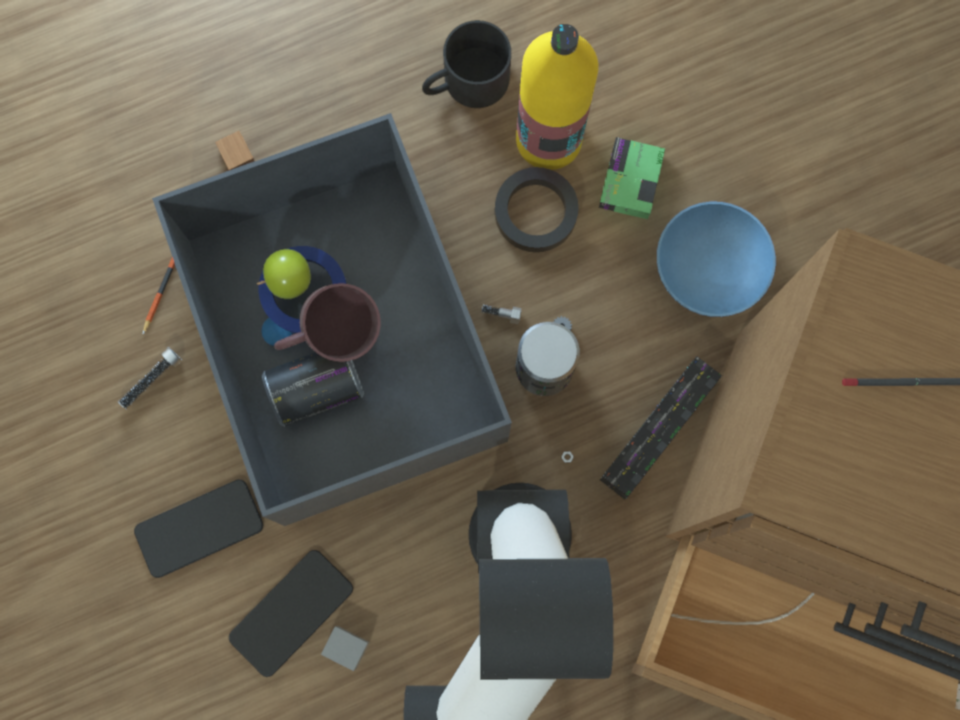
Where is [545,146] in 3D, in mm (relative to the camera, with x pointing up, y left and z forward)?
(269, -82, 1623)

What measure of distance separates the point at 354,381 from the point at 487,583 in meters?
0.594

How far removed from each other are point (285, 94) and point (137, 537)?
612mm

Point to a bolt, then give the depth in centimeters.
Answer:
(504, 313), 165.4 centimeters

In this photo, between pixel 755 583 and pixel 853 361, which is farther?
pixel 755 583

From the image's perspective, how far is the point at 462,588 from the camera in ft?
5.258

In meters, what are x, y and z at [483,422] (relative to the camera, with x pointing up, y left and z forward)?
(-0.079, -0.004, 1.639)

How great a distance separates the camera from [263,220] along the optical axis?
1689mm

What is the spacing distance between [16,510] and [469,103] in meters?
0.782

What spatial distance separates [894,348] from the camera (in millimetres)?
1185

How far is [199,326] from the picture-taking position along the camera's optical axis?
149.1 cm

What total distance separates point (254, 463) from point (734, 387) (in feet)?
1.860

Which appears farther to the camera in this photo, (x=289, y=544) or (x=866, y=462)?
(x=289, y=544)

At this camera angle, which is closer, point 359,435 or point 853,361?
point 853,361

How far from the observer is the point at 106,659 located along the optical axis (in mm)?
1585

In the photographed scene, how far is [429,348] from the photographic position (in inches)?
65.24

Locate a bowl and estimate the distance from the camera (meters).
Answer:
(715, 259), 1.680 meters

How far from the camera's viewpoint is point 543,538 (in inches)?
49.11

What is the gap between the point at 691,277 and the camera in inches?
65.95
